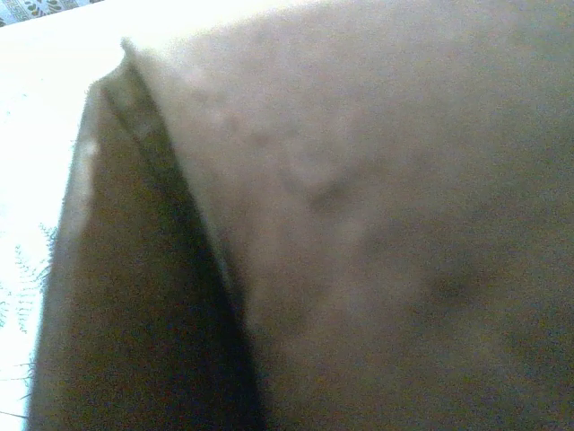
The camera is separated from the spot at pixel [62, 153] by 246 mm.
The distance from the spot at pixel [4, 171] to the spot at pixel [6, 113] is 70 mm.
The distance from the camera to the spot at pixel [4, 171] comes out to 243 mm.
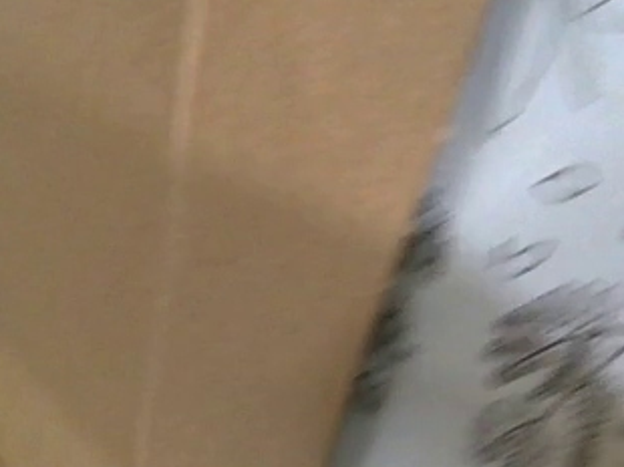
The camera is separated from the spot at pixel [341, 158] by 107 mm.
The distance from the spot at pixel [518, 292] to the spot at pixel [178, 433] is 91 mm.
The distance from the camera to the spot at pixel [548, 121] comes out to 84 mm.
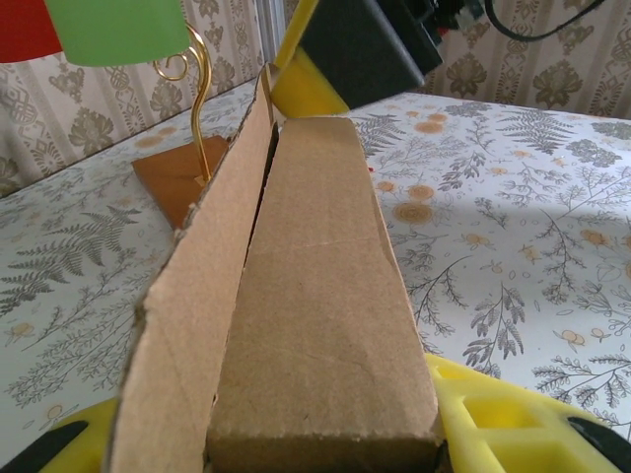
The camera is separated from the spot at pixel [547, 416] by 63 mm.
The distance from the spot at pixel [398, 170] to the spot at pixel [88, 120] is 437 mm.
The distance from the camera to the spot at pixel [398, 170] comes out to 457 mm.
